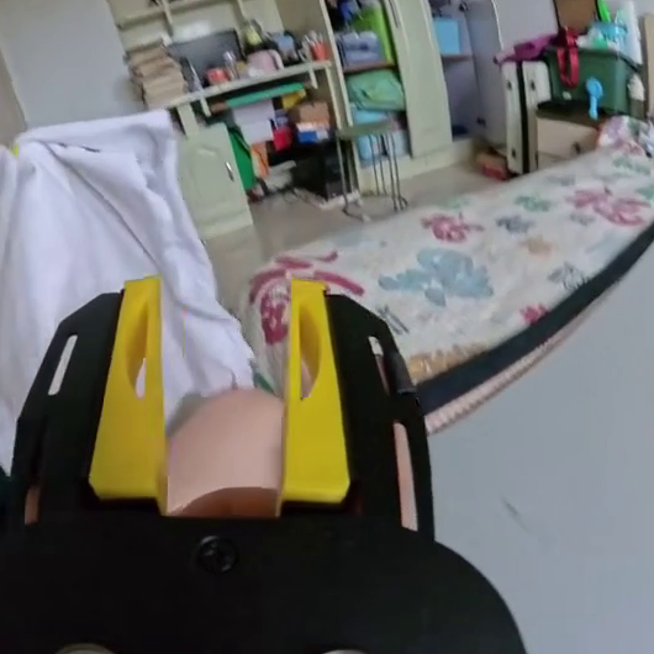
i need the depth for the spot at pixel (418, 10)
Give it in centimeters. Return JSON.
Answer: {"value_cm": 241}
what is distance between the spot at pixel (453, 28) and the spot at pixel (354, 149)
Give it in centimeters. Return JSON.
Answer: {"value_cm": 179}
i need the depth for the spot at pixel (124, 45)
Give it in centimeters. Return JSON.
Answer: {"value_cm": 213}
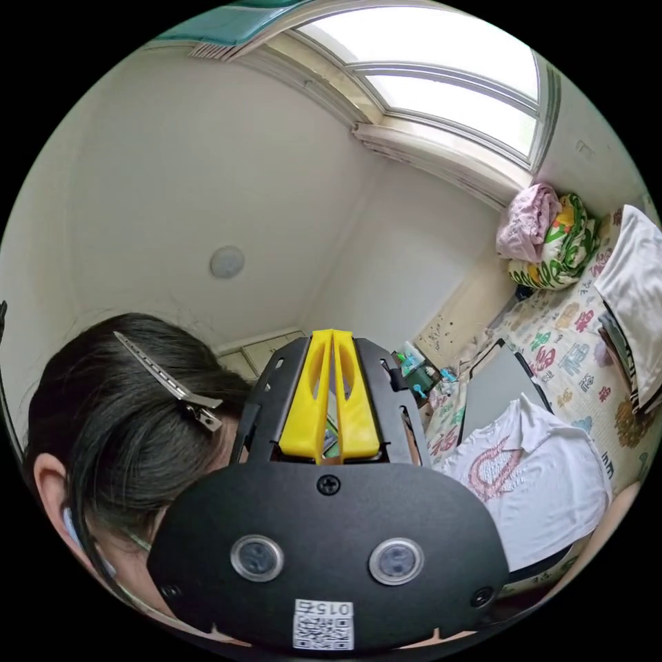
i need the depth for the spot at pixel (323, 298)
Give it in centimeters. Return JSON.
Answer: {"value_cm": 432}
what is distance between the spot at pixel (283, 227) and the spot at pixel (236, 225)
Give it in centimeters. Return JSON.
Answer: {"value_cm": 75}
i need the depth for the spot at pixel (403, 303)
Give it in centimeters. Return JSON.
Answer: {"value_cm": 323}
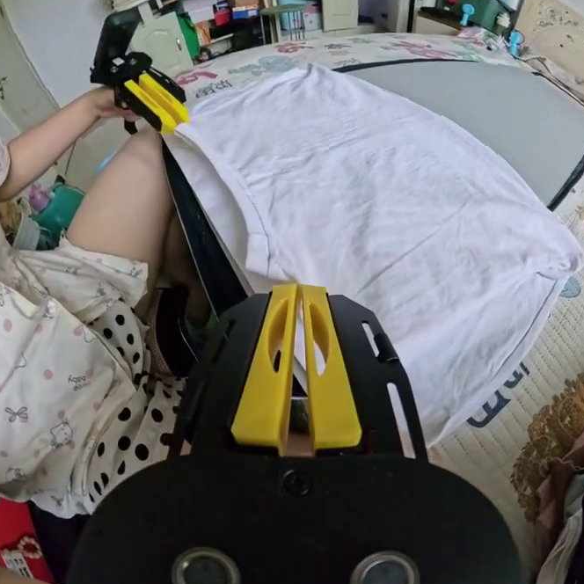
i need the depth for the spot at pixel (478, 350)
Give it in centimeters. Return JSON.
Answer: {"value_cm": 23}
what is distance between the spot at pixel (413, 262) and the spot at pixel (156, 354)
Give it in centimeters. Return JSON.
Answer: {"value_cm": 51}
i need the depth for the spot at pixel (448, 193)
Give it in centimeters. Return JSON.
Answer: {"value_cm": 31}
